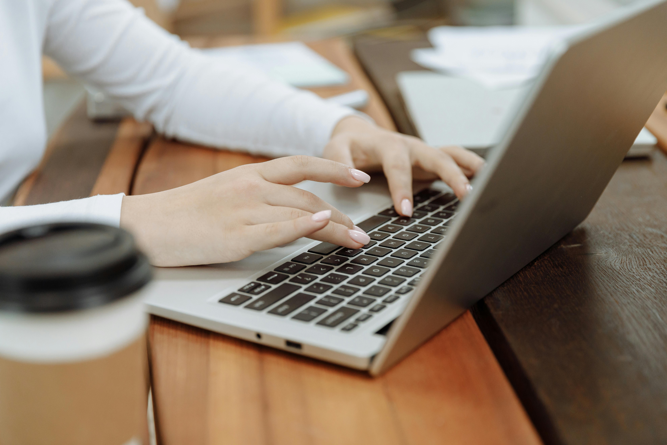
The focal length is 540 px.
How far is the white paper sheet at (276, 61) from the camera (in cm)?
106.8
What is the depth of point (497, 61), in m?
1.104
